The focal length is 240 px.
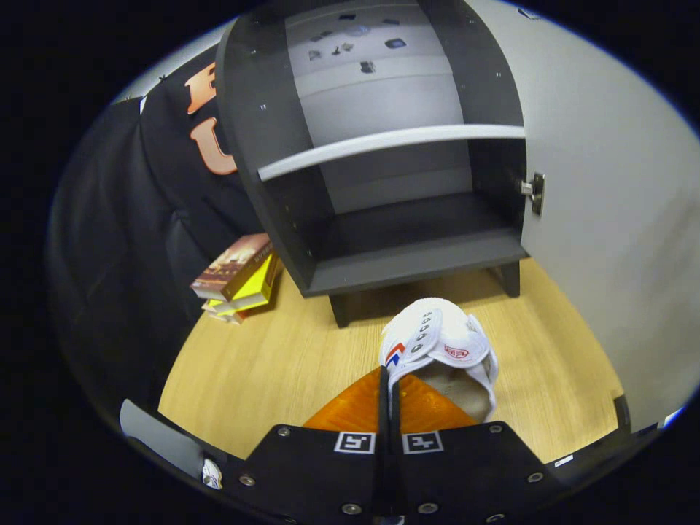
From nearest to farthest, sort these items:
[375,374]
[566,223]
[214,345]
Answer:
[375,374] < [566,223] < [214,345]

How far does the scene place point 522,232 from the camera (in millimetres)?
269

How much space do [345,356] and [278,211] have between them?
0.263m

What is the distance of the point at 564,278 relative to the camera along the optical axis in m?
0.185

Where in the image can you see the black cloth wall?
(129, 240)

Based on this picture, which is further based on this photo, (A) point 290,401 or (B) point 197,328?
(B) point 197,328

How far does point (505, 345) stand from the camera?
270 millimetres

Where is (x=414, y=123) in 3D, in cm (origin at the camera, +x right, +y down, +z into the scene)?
(12.0, -34.1, 41.3)

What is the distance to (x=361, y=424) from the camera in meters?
0.079

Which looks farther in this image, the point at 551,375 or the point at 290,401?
the point at 290,401

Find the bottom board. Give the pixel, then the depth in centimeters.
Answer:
[413, 244], 35.9 centimeters

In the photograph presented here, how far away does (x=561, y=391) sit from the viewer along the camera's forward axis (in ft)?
0.556

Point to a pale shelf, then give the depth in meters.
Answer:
[391,142], 0.220 meters

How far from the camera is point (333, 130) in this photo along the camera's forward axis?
0.439 meters

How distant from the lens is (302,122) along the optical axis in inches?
16.10

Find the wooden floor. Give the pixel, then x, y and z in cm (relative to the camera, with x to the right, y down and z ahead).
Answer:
(267, 372), at (-15.2, 21.3, 35.9)

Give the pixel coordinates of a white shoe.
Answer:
(441, 346)

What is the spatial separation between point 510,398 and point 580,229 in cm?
24.7

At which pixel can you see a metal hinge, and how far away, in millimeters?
(534, 192), 211 millimeters

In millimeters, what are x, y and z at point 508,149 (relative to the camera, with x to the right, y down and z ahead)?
(215, -192, 249)

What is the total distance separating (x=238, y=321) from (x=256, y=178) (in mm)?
380

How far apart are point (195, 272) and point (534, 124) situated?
0.994 m

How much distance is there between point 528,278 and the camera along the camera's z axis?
1.175ft
